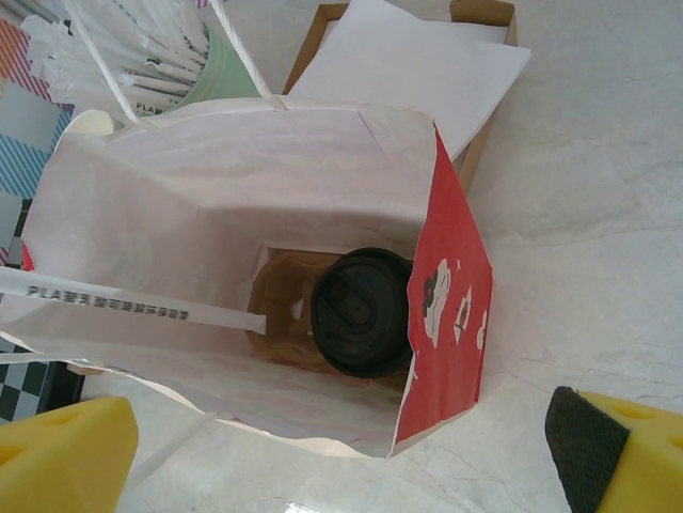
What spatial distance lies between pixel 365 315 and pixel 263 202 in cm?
10.8

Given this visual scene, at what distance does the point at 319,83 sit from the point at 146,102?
16.7 cm

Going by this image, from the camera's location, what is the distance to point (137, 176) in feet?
0.875

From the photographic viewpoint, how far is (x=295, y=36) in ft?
1.743

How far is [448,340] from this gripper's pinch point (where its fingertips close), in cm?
11.6

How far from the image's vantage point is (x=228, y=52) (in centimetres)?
37.7

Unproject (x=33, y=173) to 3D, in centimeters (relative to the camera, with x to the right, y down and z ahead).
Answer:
(-51.6, -14.4, 70.7)

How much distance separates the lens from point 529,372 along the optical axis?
13.44 inches

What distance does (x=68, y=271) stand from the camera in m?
0.236

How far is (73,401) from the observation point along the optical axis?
535 millimetres

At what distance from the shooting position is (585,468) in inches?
3.18

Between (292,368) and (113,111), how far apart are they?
0.268 m

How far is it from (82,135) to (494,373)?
0.342 meters

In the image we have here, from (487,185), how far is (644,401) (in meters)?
0.211

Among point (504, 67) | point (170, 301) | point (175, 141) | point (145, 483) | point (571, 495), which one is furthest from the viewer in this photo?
point (145, 483)

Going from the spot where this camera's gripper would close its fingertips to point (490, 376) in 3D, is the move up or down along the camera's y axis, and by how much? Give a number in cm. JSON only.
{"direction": "down", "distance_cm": 6.5}

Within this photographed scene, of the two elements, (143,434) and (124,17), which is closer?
(124,17)

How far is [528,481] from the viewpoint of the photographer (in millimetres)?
324

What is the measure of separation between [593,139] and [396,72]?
0.187 meters

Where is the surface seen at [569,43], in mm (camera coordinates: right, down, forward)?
(217, -200, 387)

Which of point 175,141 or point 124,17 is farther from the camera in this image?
point 124,17

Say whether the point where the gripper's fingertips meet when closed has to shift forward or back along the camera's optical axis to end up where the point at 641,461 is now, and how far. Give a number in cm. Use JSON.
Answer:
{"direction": "back", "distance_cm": 2.6}

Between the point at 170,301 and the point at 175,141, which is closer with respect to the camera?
the point at 175,141

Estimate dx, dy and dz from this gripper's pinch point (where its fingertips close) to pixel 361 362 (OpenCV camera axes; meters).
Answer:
(0.014, 0.033, 0.178)

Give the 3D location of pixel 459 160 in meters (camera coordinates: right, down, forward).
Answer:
(0.102, -0.081, 0.348)

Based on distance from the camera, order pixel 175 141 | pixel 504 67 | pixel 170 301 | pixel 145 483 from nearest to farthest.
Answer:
pixel 175 141 < pixel 170 301 < pixel 504 67 < pixel 145 483

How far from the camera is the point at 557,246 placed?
13.92 inches
